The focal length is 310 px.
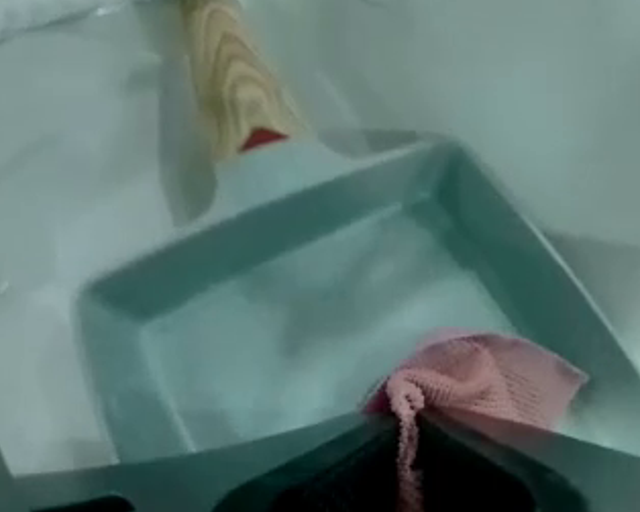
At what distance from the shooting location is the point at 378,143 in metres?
0.160

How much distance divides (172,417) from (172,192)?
0.349 ft

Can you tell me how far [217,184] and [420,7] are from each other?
0.356 ft

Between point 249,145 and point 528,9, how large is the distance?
0.114 metres

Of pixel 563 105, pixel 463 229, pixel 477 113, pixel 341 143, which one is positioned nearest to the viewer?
pixel 563 105

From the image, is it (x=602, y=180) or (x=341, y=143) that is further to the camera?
(x=341, y=143)

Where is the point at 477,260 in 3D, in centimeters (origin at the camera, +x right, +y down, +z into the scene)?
(7.4, 0.2, 13.2)

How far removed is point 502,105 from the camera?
0.101 m

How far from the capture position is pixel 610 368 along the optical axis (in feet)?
0.276

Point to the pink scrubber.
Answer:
(482, 378)

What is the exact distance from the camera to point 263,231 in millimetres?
117

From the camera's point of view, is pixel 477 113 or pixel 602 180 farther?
pixel 477 113

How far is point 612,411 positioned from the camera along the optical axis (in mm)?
83

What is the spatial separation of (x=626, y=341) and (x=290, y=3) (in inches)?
10.29

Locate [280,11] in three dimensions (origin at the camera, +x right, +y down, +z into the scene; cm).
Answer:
(-3.2, -14.5, 16.3)

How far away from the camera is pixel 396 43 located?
12.2 centimetres

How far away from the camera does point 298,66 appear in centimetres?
17.6

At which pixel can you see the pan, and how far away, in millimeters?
[276, 300], 126 millimeters

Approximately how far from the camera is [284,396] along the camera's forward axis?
11.0 cm
